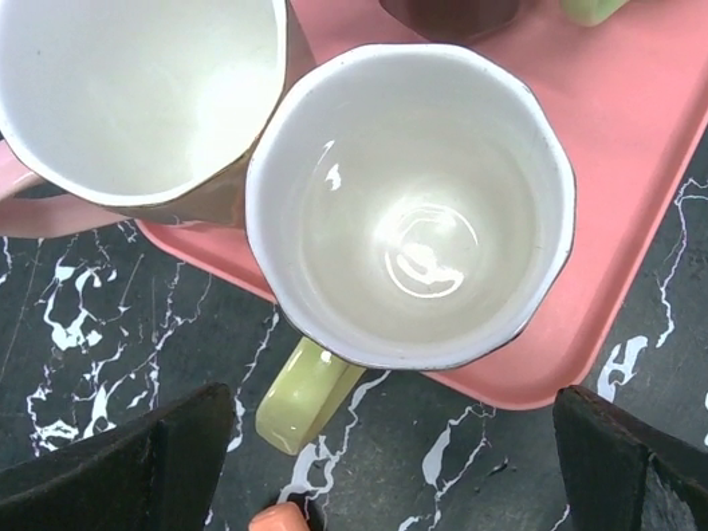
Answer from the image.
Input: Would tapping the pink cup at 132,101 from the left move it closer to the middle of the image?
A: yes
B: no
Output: A
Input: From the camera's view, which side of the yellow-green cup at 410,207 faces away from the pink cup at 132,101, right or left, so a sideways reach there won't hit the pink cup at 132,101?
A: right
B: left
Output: A
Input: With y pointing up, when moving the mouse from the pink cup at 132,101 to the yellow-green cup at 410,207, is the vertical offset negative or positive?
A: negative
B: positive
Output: A
